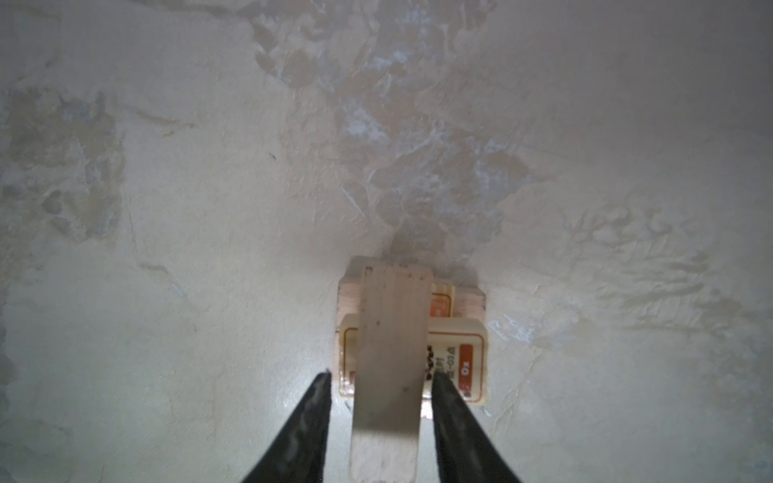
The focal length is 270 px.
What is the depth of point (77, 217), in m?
0.161
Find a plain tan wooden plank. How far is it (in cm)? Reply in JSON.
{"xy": [395, 285], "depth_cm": 9.2}
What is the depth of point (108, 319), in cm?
16.4
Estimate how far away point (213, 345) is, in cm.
16.1
